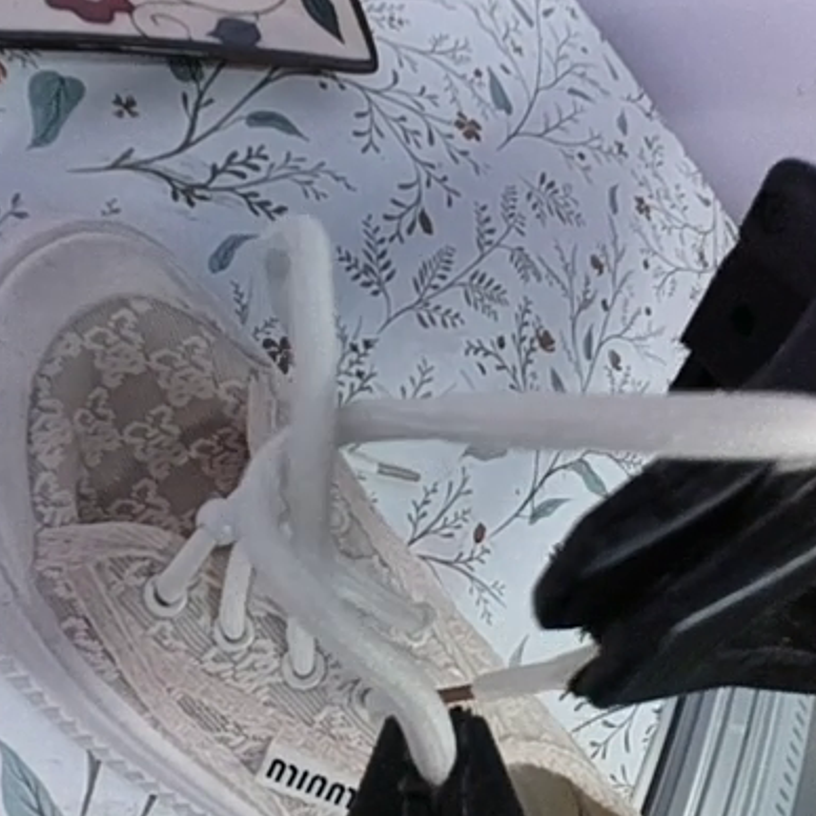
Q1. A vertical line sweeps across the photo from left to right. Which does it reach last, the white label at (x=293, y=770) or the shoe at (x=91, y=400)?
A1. the white label

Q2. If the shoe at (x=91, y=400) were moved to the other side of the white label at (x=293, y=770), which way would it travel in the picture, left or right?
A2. right

